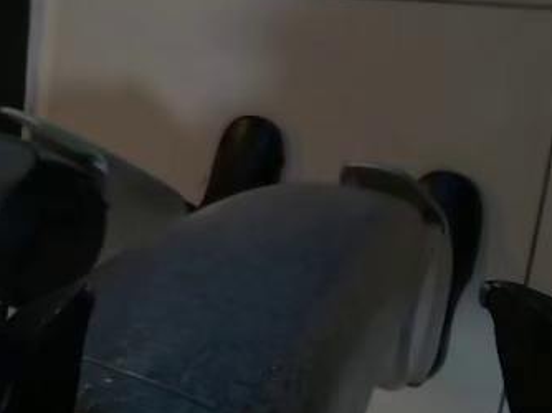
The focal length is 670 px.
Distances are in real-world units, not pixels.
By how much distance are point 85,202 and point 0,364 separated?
0.265 m

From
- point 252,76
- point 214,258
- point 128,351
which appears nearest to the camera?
point 128,351

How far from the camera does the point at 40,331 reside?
0.087 metres

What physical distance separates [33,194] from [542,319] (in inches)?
10.32

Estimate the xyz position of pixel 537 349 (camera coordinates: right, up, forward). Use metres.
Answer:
(0.038, -0.021, 0.100)

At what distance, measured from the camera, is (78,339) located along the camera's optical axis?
94 millimetres

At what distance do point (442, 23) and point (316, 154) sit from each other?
0.528 feet

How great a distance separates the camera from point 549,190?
0.573m

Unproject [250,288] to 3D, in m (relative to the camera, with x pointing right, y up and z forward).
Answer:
(-0.006, -0.018, 0.152)

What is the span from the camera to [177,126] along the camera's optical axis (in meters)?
0.696

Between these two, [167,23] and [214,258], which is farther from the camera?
[167,23]

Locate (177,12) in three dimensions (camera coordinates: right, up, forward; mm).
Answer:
(-101, 200, 678)

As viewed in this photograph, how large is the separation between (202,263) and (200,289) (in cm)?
1.2

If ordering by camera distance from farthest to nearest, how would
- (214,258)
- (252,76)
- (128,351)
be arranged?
(252,76) > (214,258) > (128,351)

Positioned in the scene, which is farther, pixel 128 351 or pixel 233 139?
pixel 233 139

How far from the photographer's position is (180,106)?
691 millimetres

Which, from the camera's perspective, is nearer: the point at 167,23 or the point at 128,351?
the point at 128,351

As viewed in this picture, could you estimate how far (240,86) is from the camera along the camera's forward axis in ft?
2.174

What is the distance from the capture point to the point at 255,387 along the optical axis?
4.94 inches

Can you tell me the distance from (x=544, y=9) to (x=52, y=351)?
22.24 inches

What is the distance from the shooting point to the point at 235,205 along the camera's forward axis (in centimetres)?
21.5

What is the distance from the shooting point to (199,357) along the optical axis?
5.00 inches

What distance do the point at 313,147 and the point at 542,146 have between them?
0.654 ft
